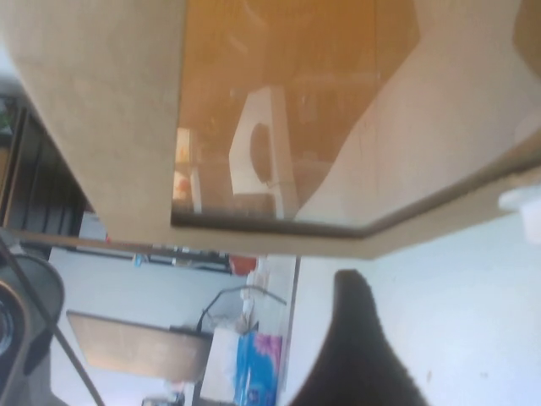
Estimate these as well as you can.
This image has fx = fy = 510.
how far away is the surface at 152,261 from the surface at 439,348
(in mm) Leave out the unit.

2516

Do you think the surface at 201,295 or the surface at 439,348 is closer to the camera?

surface at 439,348

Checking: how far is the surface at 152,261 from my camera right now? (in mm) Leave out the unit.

2813

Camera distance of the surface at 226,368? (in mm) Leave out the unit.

952

